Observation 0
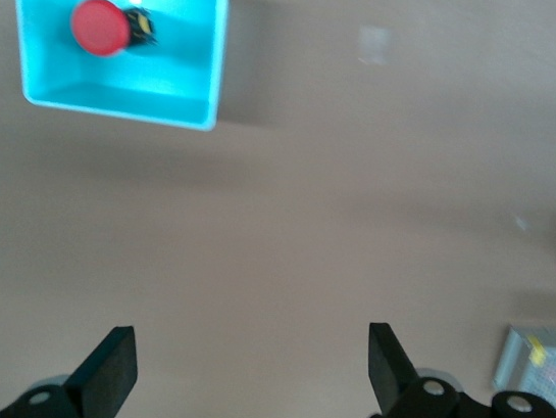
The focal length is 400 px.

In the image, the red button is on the left.
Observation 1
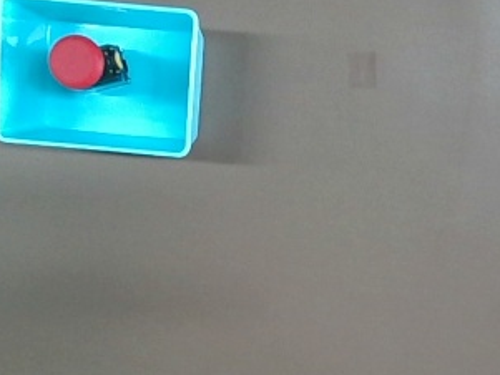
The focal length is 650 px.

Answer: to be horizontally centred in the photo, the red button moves right.
